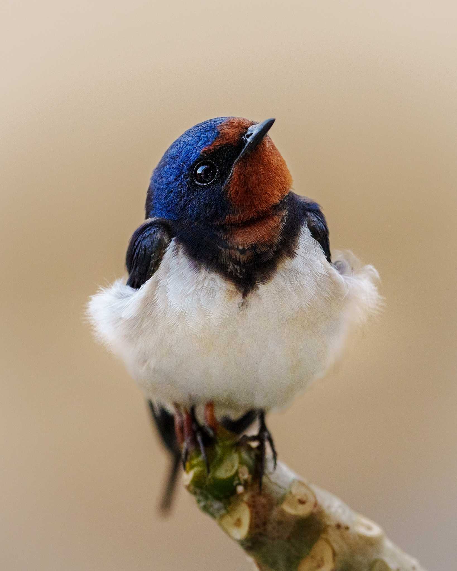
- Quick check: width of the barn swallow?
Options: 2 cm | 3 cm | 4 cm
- 4 cm
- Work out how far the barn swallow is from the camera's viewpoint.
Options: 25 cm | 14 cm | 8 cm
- 14 cm
